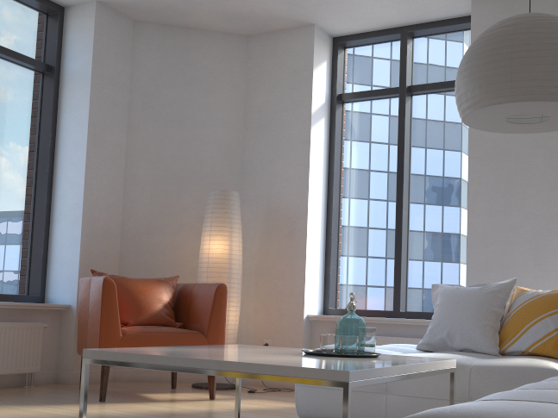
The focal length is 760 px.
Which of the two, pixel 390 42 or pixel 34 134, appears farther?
pixel 390 42

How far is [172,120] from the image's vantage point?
646 cm

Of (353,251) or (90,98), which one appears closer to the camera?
(90,98)

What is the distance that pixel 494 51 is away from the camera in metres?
3.06

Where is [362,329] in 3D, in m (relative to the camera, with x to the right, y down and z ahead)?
(0.34, 0.49, 3.12)

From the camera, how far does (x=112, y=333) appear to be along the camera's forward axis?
4.80 metres

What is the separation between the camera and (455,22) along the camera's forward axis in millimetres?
6161

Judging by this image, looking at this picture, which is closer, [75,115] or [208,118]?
[75,115]

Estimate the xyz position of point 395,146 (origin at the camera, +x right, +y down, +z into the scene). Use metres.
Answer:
(0.97, -0.51, 6.41)

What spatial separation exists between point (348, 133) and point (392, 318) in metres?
1.73

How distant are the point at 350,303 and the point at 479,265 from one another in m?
2.49

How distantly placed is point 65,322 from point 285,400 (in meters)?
1.82

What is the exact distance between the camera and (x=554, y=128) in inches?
133

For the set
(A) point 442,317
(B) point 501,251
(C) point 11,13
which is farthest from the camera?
(C) point 11,13

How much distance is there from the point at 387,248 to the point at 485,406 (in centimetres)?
476

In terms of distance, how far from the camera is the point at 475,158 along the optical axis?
5.58 meters

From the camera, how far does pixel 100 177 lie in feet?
19.9

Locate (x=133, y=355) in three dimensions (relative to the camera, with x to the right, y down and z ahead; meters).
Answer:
(-0.52, 0.52, 2.71)

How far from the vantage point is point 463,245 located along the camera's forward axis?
6006 millimetres

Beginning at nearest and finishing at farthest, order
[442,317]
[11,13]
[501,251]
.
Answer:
[442,317] < [501,251] < [11,13]

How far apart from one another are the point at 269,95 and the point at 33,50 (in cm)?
194

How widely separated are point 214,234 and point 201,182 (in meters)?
0.70

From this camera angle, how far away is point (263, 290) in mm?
6307
